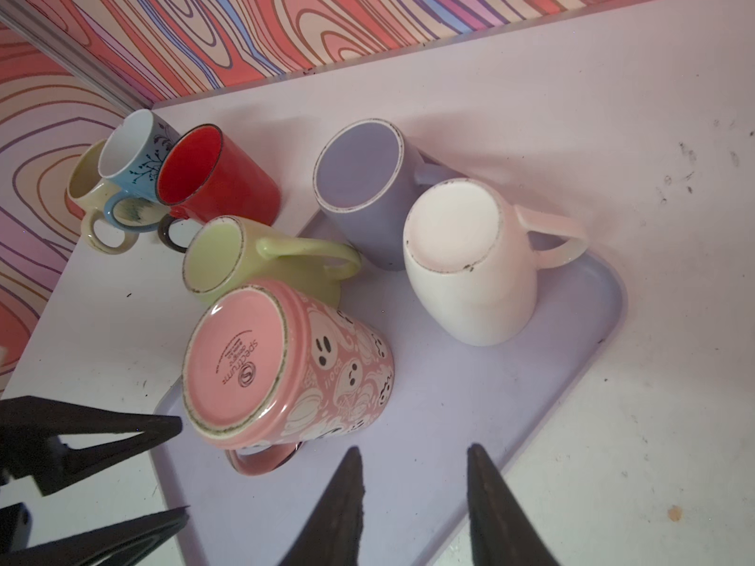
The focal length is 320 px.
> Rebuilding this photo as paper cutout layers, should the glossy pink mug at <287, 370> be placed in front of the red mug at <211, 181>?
yes
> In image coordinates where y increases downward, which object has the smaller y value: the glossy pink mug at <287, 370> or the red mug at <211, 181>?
the red mug
